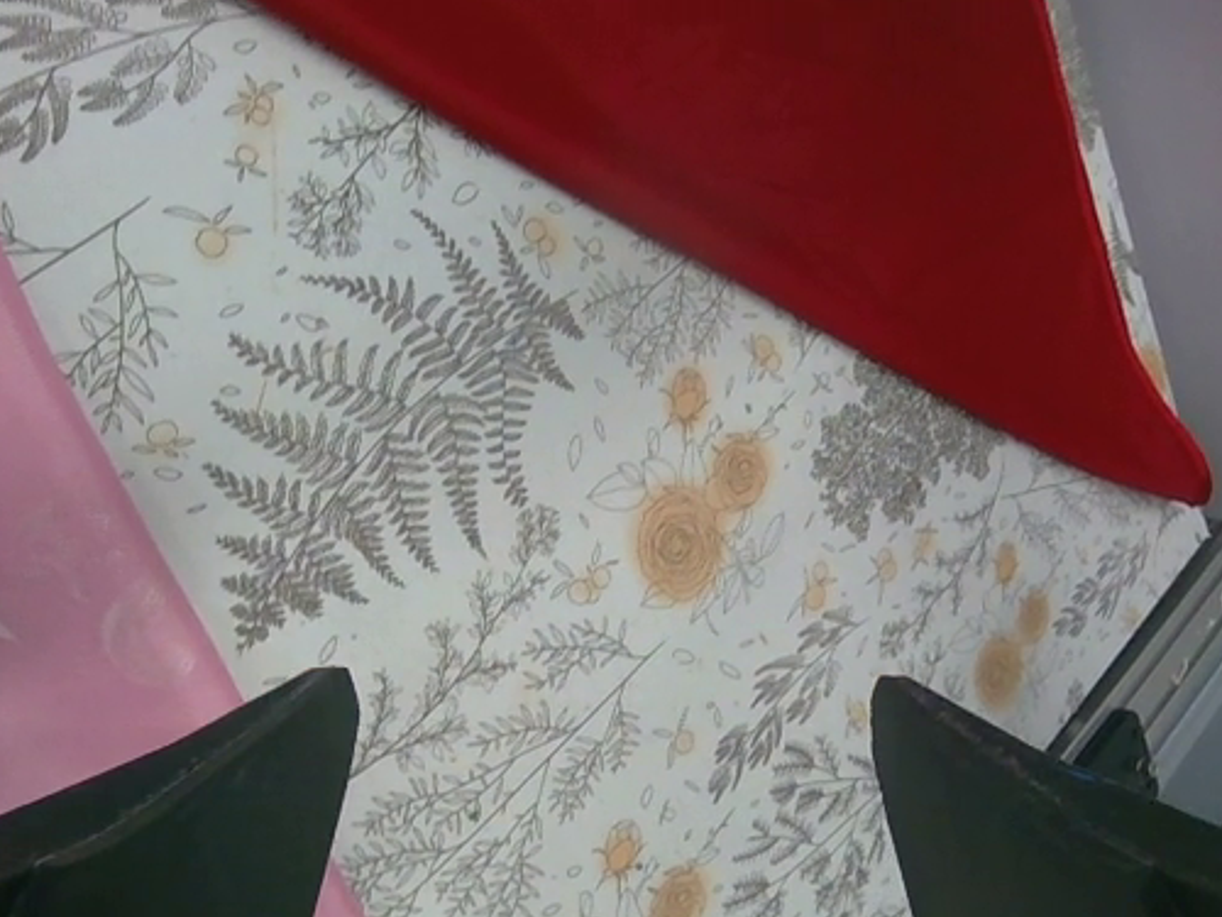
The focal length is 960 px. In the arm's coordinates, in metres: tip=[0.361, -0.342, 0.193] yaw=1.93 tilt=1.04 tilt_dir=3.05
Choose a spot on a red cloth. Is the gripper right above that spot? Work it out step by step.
Red cloth: at (859, 147)
Where the gripper would land: (279, 644)
Error right in the image ≈ 0.239 m
Error up in the image ≈ 0.208 m
Image right, in the arm's axes = (cos(yaw), sin(yaw)) = (cos(1.93), sin(1.93)) = (-0.352, 0.936)
Image up, in the arm's axes = (-sin(yaw), cos(yaw)) = (-0.936, -0.352)
Move = error right * image right + error up * image up = 0.239 * (-0.352, 0.936) + 0.208 * (-0.936, -0.352) = (-0.279, 0.150) m
Goal = tip + move = (0.361, -0.342) + (-0.279, 0.150) = (0.082, -0.192) m
Length of the move = sqrt((-0.279)^2 + 0.150^2) = 0.317 m
Lined up (within 0.02 m)? 0.317 >= 0.02, so no
